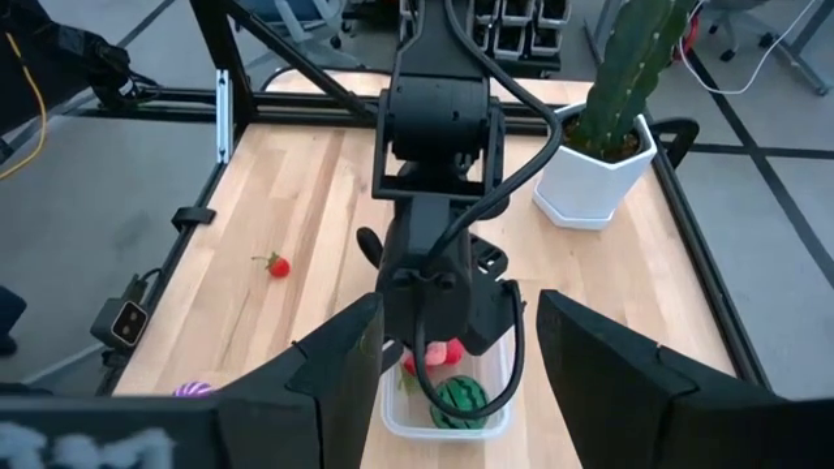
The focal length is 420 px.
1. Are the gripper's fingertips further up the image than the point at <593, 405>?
yes
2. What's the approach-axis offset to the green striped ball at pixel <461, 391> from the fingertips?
9.6 inches
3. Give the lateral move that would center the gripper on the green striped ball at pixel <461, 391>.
right: 1.2 inches
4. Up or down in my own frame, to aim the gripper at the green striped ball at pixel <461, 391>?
down
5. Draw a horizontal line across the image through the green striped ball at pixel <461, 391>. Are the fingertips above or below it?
above
